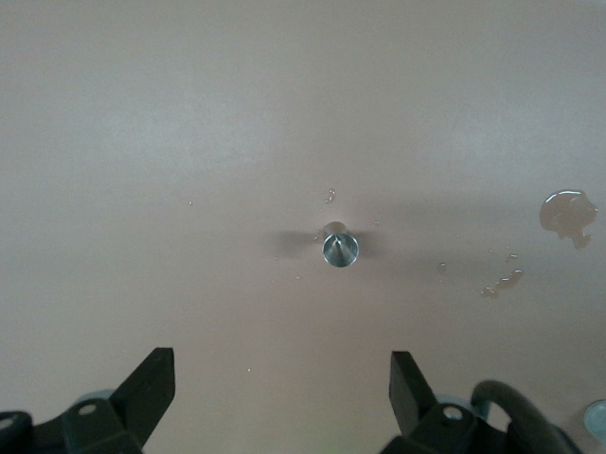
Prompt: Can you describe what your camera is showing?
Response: A small round metal object sits on a pale, smooth surface with some drops of liquid on it, and black gripper parts show at the bottom edge.

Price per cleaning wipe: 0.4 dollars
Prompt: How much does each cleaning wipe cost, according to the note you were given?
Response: Each cleaning wipe costs 0.4 dollars.

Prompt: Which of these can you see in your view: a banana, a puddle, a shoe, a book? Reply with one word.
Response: Puddle

Prompt: Operator check: the spot near [339, 247] left or right of TCP?
Response: It's right for the spot near [339, 247].

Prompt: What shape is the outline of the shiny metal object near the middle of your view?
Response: Round, like a circle.

